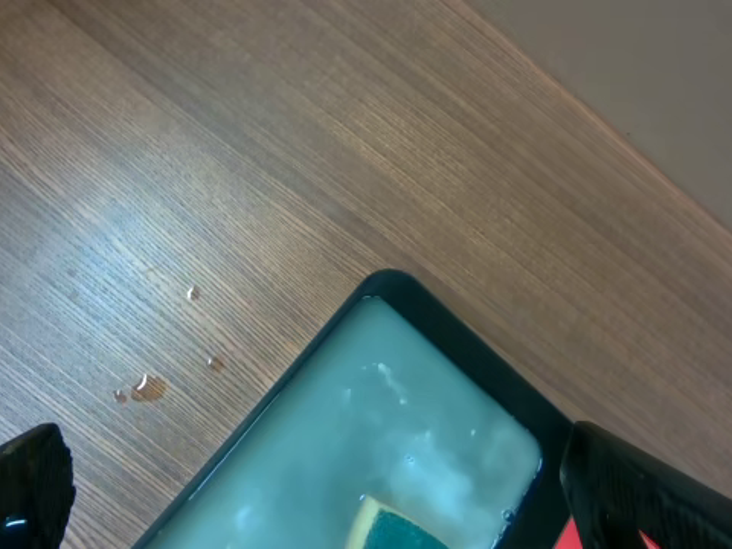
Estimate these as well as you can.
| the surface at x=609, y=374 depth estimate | 39.4 centimetres |
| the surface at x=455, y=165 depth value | 40.6 centimetres |
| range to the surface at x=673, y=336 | 42.3 centimetres |
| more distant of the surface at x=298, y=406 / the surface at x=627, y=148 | the surface at x=627, y=148 |
